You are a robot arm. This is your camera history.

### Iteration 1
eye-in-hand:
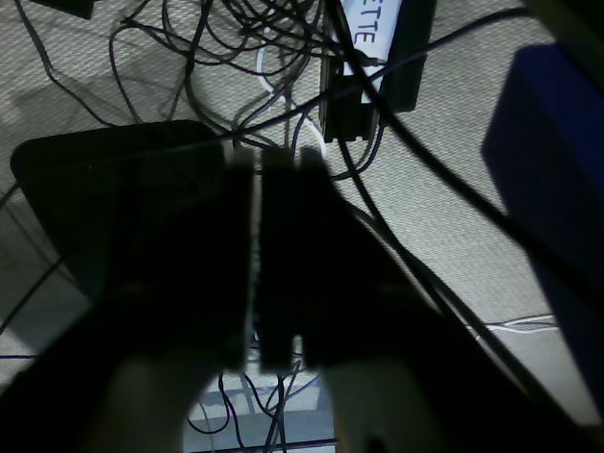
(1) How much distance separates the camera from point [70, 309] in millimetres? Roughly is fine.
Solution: 905
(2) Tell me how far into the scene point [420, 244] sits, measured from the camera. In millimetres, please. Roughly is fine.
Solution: 925

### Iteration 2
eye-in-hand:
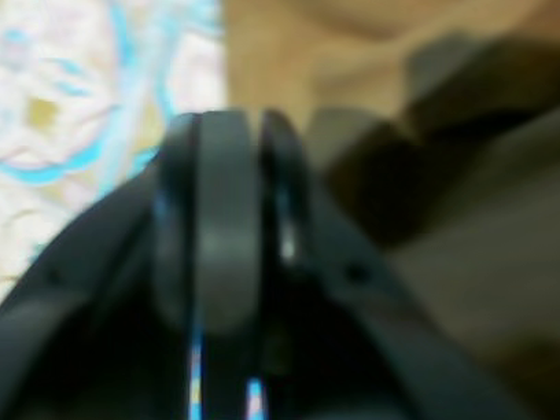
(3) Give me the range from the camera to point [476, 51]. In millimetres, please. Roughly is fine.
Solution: 167
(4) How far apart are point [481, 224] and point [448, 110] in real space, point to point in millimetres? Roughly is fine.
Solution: 27
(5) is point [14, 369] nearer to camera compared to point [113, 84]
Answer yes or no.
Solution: Yes
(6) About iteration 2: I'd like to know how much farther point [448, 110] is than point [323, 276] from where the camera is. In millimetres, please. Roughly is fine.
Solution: 84
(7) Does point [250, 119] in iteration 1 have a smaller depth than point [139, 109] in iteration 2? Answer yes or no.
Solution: No

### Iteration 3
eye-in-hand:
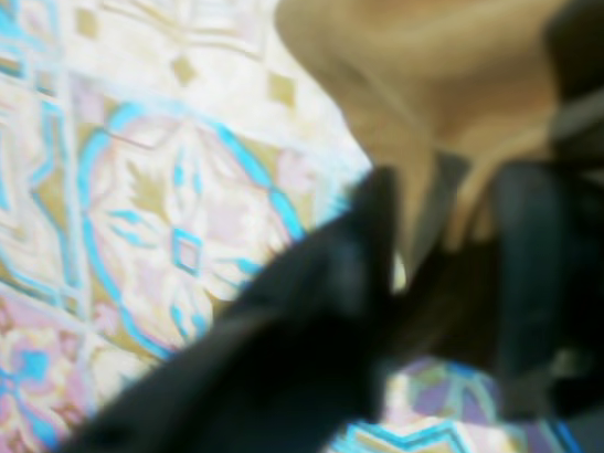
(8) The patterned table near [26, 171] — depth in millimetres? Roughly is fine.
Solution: 229
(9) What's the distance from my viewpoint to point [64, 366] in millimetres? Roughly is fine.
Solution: 255
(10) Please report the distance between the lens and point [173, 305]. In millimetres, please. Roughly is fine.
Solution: 210

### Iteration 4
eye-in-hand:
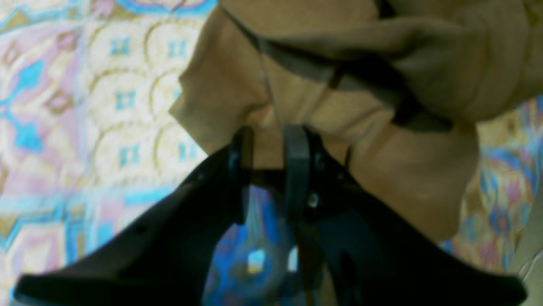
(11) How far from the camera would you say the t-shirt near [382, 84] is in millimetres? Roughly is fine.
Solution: 133
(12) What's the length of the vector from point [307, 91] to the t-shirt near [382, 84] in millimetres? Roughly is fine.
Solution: 44
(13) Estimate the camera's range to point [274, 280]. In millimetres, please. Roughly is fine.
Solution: 120
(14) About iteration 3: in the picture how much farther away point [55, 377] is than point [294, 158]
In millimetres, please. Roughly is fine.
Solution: 95
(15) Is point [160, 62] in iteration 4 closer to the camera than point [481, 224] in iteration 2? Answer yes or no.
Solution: Yes
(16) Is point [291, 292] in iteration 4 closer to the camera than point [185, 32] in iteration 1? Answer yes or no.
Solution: Yes
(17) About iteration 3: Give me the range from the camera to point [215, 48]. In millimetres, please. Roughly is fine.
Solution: 170
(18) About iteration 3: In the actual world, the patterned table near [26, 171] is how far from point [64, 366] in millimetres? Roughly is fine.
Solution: 75
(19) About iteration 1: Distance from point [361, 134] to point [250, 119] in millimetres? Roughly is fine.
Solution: 152
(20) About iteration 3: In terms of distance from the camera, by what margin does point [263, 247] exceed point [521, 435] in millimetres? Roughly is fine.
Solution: 28
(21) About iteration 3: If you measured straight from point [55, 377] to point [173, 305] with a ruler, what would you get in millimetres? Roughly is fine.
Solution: 80
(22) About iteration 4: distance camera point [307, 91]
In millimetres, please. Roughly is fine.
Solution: 130
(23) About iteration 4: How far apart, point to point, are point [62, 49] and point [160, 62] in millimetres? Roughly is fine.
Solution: 51
